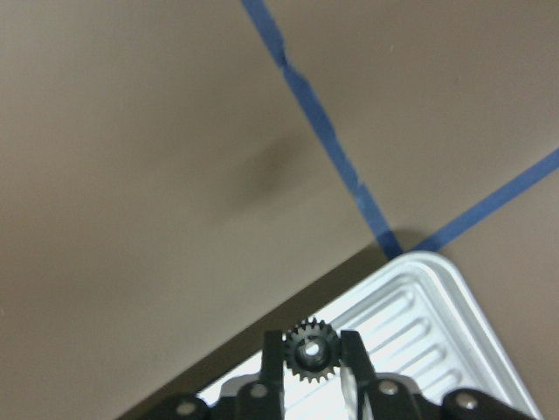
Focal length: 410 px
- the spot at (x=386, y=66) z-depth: 21.6cm
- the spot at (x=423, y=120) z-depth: 22.2cm
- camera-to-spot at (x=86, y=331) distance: 22.2cm
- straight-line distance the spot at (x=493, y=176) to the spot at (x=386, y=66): 8.8cm
